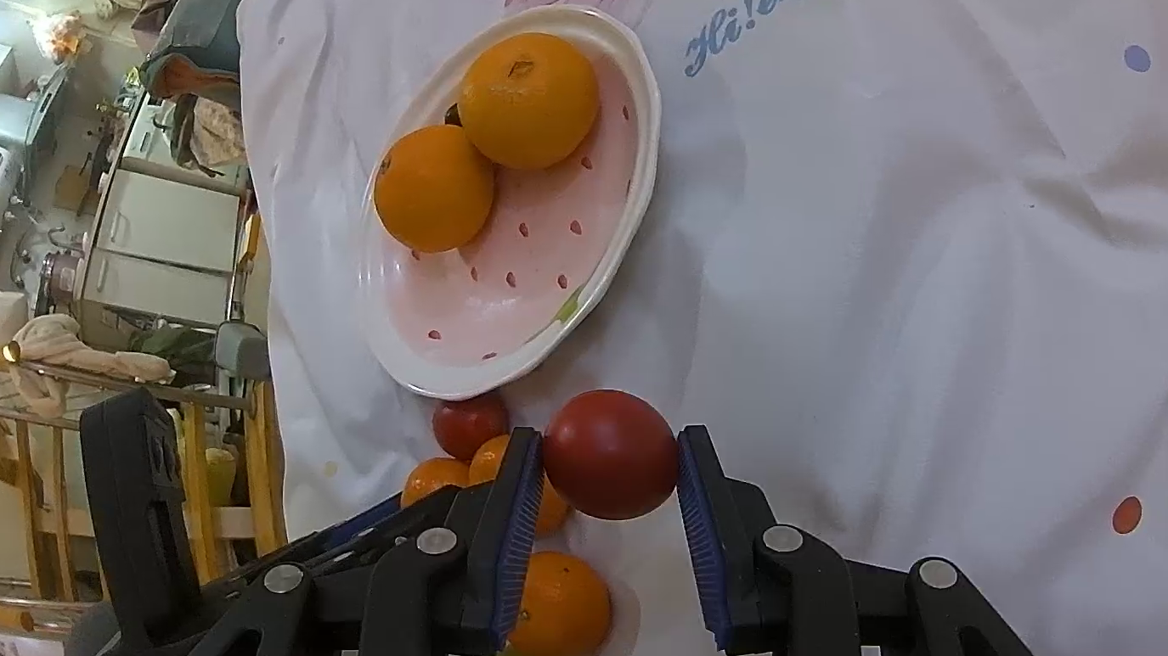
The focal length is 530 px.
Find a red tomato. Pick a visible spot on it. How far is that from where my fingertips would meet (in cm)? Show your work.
Where the fingertips would meet: at (614, 455), depth ~ 12.9 cm
Red tomato: at (609, 448), depth ~ 11.2 cm
Ahead = object depth - fingertip depth = 11.2 - 12.9 = -1.7 cm
Right of the fingertips ~ -0.1 cm
Down from the fingertips ~ -0.6 cm
Distance = sqrt(ahead**2 + right**2 + down**2) = sqrt((-1.7)**2 + (-0.1)**2 + (-0.6)**2) = 1.8 cm
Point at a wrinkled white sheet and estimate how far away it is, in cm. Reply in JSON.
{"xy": [967, 264], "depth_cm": 12.6}
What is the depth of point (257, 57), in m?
0.41
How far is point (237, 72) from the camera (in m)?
0.41
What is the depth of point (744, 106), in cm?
17.7
